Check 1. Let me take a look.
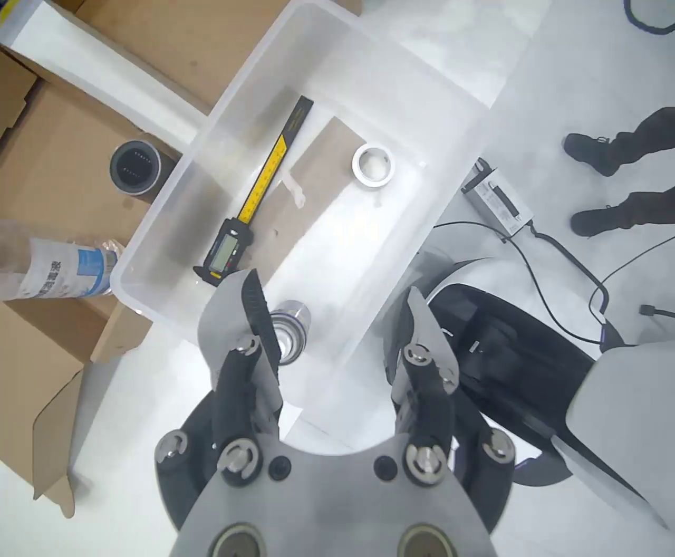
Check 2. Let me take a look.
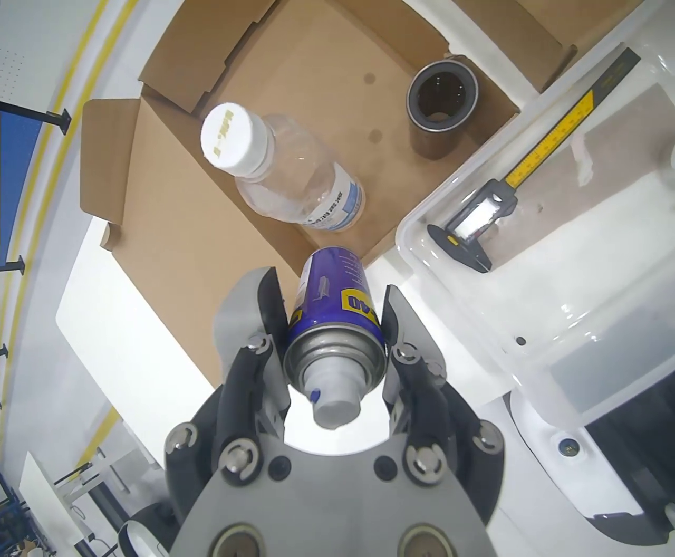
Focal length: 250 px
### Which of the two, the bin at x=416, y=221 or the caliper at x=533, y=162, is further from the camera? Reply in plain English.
The caliper is further away.

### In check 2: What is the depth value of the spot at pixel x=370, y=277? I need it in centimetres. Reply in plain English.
The depth is 29.1 cm.

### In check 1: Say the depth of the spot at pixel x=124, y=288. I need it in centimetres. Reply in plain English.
The camera is 19.7 cm from the spot at pixel x=124, y=288.

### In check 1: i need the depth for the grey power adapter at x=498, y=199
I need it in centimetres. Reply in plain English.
About 91.9 cm.

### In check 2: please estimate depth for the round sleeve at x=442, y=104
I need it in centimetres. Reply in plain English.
20.1 cm from the camera.

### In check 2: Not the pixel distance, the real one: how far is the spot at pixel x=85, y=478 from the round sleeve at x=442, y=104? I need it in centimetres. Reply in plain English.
Close to 358.4 cm.

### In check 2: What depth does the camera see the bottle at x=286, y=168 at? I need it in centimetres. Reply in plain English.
Close to 14.2 cm.

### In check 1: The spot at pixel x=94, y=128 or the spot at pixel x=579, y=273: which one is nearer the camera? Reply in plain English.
Looks like the spot at pixel x=94, y=128.

